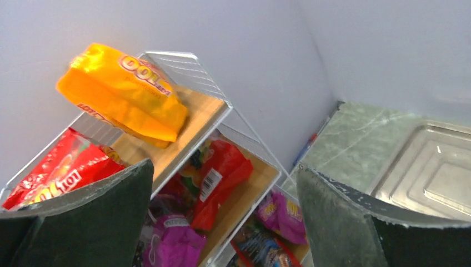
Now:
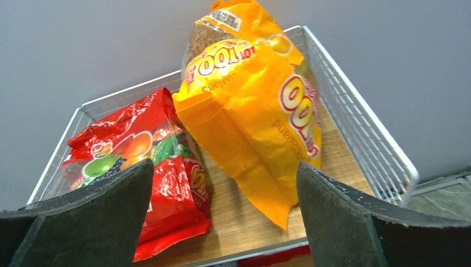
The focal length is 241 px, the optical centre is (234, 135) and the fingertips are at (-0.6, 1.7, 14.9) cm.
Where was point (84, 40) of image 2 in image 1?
out of view
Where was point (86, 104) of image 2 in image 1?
[9, 181]
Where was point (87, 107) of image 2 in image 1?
[11, 184]
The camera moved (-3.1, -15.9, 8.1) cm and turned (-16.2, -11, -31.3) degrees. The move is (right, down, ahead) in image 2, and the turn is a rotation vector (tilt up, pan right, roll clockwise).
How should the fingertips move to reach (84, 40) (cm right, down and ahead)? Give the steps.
Same point in image 1: out of view, so can't triangulate
Depth by eye ≈ 26.0 cm
Right of the camera ≈ -16.5 cm
Down from the camera ≈ -10.3 cm
Offset = (right, down, depth) − fingertips = (-16.5, -10.3, 26.0) − (-0.6, 1.7, 14.9) = (-15.9, -12.0, 11.1) cm
Between the fingers? no
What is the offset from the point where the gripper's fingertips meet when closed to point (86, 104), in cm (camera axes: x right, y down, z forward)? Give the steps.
Same point in image 1: (9, 181)
Lens distortion: small
With the camera's turn undone = (9, 181) rotated by (16.2, 11, 31.3) degrees = (98, 13)
Disparity in y = 13 − 104 = -91 px
Pixels from centre = 13 − 135 = -122 px
Depth = (focal length × move down − pixels from centre × move ahead) ÷ disparity = (241 × (-15.9) − (-122) × 8.1) ÷ (-91) = (-3831.9 − (-988.2)) ÷ (-91) = -2843.7 ÷ (-91) = 31.2 cm
Right of the camera ≈ -19.4 cm
Down from the camera ≈ -4.0 cm
Offset = (right, down, depth) − fingertips = (-19.4, -4.0, 31.2) − (-0.6, 1.7, 14.9) = (-18.8, -5.7, 16.3) cm
Between the fingers? no
